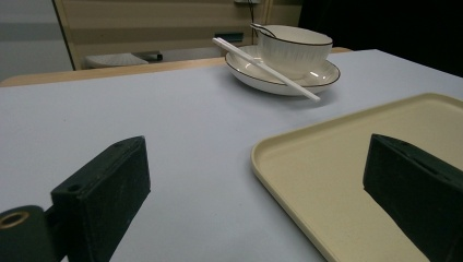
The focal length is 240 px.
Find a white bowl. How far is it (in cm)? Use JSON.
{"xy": [295, 51], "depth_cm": 32.5}
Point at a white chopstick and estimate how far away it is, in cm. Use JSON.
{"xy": [301, 88], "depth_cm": 28.5}
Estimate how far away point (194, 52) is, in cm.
148.0
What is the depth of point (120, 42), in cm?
122.0
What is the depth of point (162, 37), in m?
1.30
